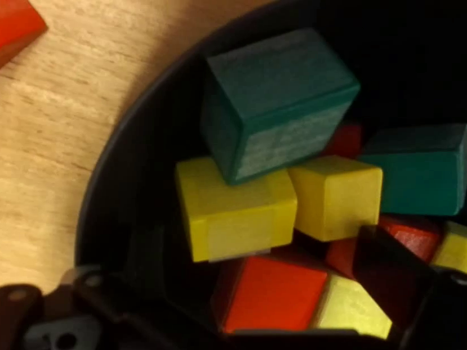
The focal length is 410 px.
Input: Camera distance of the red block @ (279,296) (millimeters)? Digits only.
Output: 174
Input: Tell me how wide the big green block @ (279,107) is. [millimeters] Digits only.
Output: 54
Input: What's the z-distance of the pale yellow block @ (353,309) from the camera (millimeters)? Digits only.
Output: 175
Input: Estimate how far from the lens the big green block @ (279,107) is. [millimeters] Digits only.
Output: 123
